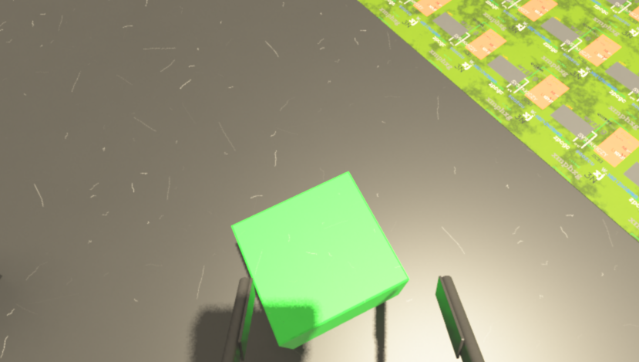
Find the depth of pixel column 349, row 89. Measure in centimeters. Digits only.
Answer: 30.9
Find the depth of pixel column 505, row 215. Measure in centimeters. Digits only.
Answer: 26.1
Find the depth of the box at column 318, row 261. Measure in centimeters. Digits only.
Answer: 20.4
